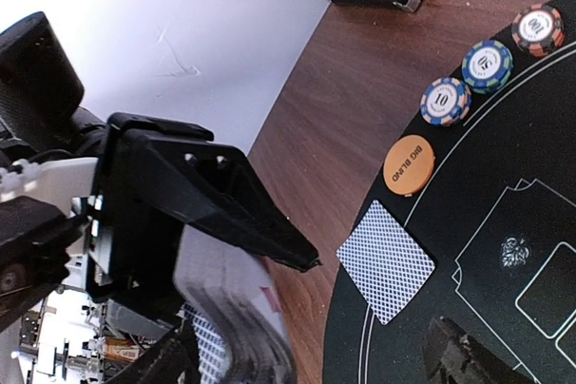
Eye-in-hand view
the orange BIG BLIND disc at 411,157 horizontal side vs hand ... right
the orange BIG BLIND disc at 411,157 forward offset from the gripper tips along the gripper's pointing direction ... 166 millimetres
